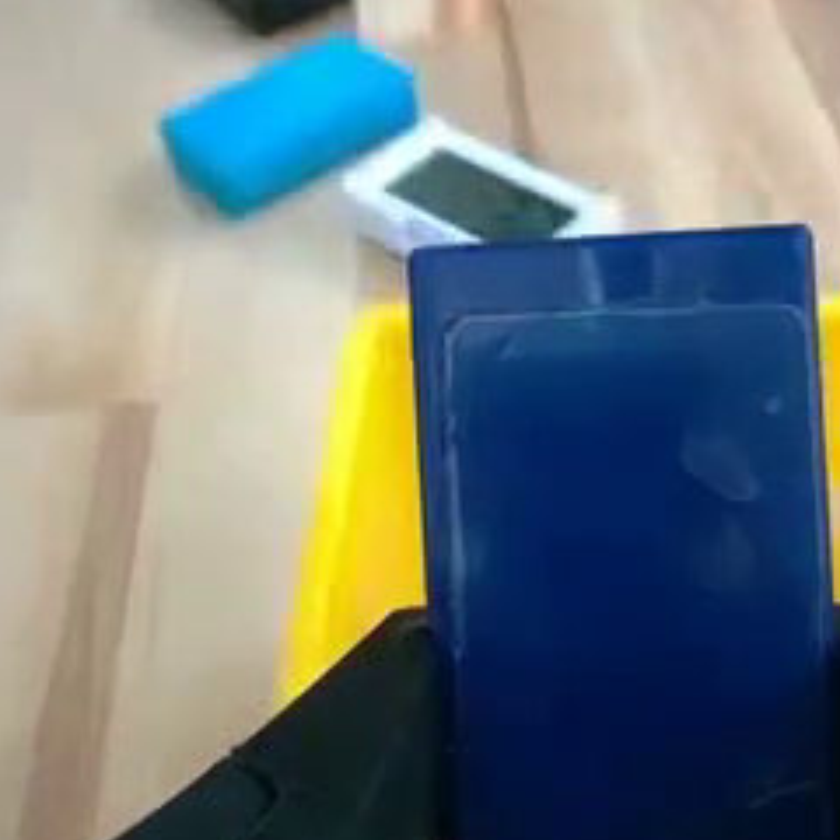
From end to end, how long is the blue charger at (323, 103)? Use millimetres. 68 millimeters
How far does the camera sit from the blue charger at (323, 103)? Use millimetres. 305 millimeters
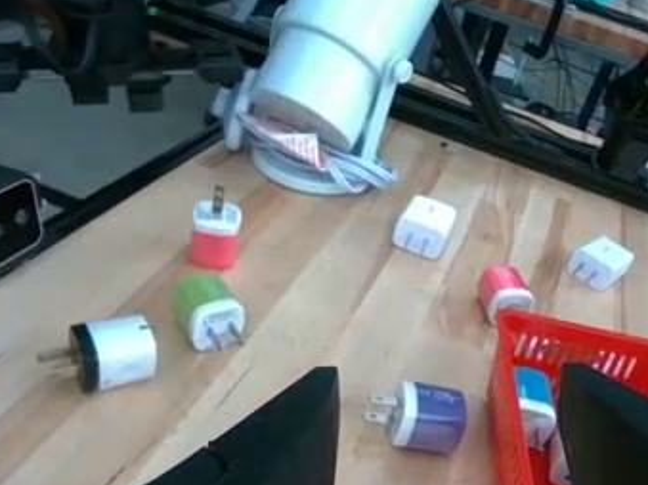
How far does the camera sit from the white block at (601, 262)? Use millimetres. 507 millimeters
